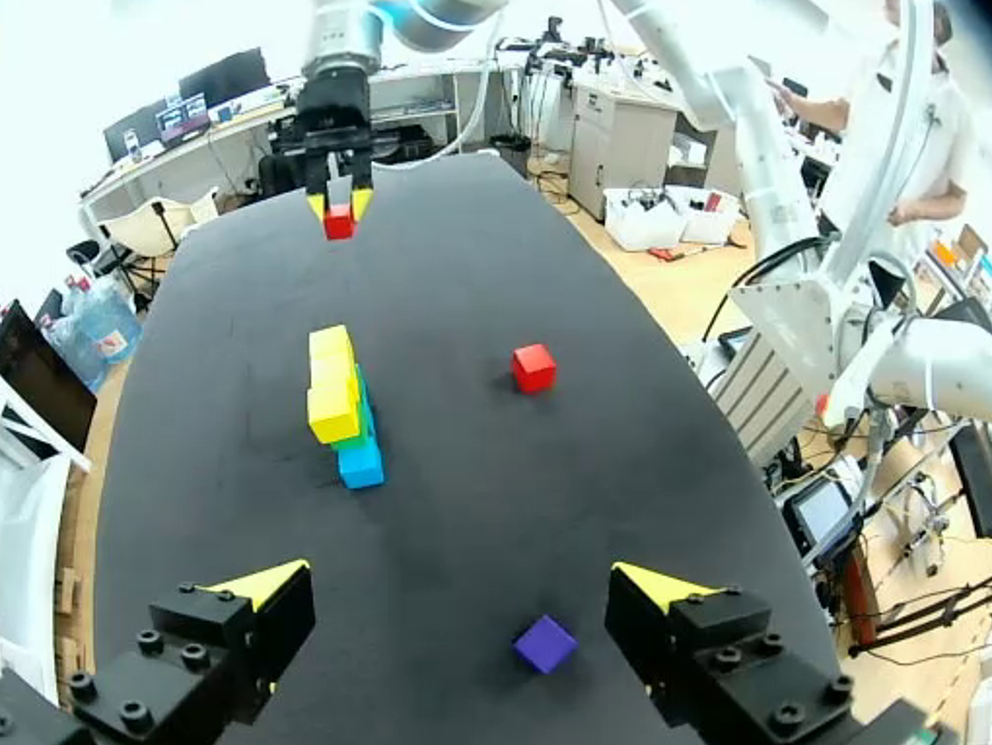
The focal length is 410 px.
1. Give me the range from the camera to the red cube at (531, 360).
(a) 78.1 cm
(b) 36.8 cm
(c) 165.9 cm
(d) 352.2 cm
(b)
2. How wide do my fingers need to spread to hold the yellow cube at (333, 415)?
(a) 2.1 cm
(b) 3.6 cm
(b)
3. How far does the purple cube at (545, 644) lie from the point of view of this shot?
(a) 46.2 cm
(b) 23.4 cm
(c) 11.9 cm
(b)
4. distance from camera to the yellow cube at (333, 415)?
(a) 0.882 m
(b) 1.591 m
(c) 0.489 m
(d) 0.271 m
(d)
